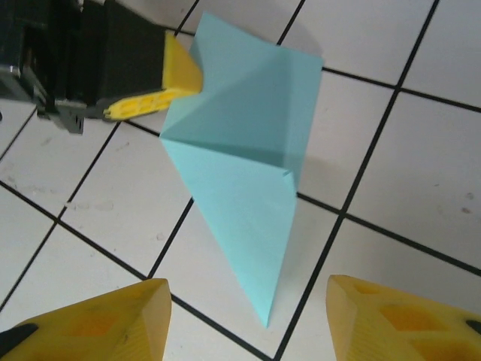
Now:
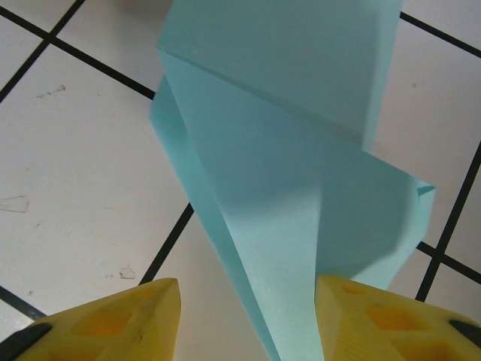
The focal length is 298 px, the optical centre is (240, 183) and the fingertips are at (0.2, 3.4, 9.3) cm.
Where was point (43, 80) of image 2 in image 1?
[119, 141]
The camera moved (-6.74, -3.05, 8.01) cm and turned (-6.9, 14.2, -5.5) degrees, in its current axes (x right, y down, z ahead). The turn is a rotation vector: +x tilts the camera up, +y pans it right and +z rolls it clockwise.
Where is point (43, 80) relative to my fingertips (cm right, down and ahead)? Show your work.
Match in image 1: (119, 141)
Lens distortion: small
Without the rotation = (119, 141) rotated by (6.9, -14.2, 5.5) degrees = (23, 77)
Parallax in x = 23 - 43 = -20 px
Pixels from centre = 23 - 240 = -217 px
Depth = (focal length · move right - pixels from centre · move ahead) / parallax = (298 · (-6.74) - (-217) · 8.01) / (-20) = (-2008.52 - (-1738.17)) / (-20) = -270.35 / (-20) = 13.5 cm
Right of the camera ≈ -9.1 cm
Down from the camera ≈ -4.7 cm
Offset = (right, down, depth) - fingertips = (-9.1, -4.7, 13.5) - (0.2, 3.4, 9.3) = (-9.3, -8.1, 4.2) cm
Between the fingers? no
